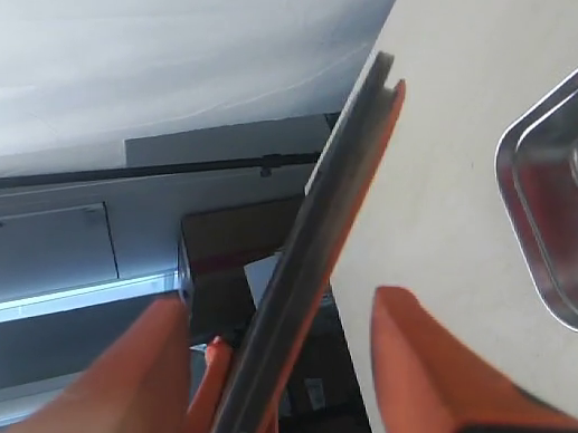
Depth order question: does the spot at pixel x=453, y=385 come after the lunch box at x=547, y=210 going away from the camera? Return a boolean. Answer: False
Estimate how far from the lens the spot at pixel x=405, y=410 is. Report lengths in millimetres. A rough figure will do. Number only. Answer: 88
the depth at the spot at pixel x=66, y=229 (millimetres)? A rough figure will do. Number only. Answer: 1744
